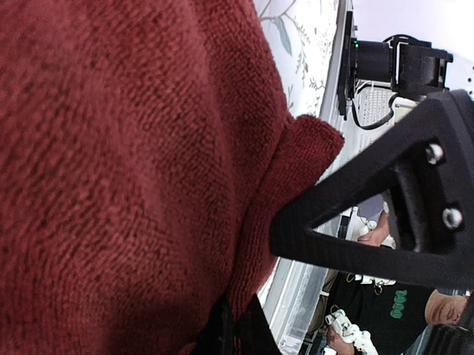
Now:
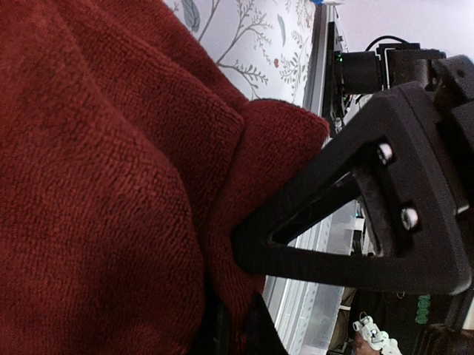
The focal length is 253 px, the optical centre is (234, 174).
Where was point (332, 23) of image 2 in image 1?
[350, 12]
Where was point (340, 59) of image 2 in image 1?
[356, 45]
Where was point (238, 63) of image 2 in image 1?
[295, 19]
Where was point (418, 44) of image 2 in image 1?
[429, 43]
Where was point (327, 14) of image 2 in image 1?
[346, 4]
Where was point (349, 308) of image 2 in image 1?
[328, 294]
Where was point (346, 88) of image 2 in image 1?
[358, 72]
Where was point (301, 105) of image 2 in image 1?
[326, 75]
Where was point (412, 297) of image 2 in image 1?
[390, 292]
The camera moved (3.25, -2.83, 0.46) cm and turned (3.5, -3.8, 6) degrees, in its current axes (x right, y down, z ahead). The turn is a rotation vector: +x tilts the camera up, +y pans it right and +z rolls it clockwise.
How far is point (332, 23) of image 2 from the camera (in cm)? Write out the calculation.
In image 1: (350, 12)
Lens distortion: too large to triangulate
Depth by eye ≈ 32.6 cm
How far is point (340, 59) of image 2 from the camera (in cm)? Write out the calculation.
In image 1: (356, 45)
Lens distortion: too large to triangulate
Depth by eye ≈ 29.7 cm
